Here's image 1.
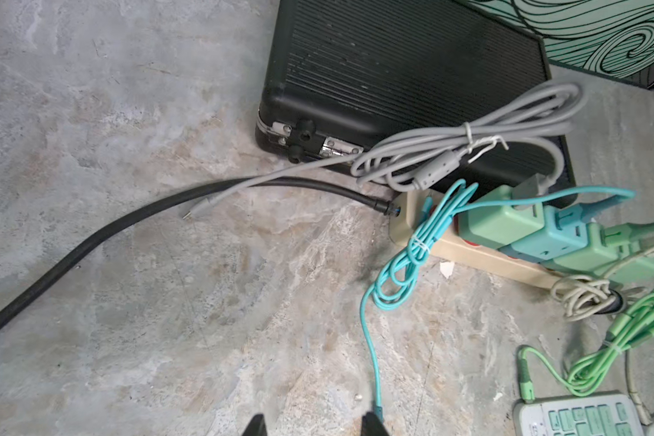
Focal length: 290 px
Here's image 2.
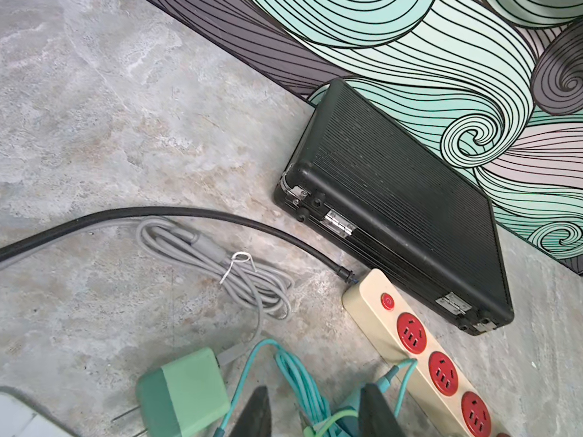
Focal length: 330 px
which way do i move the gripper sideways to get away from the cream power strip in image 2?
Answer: Left.
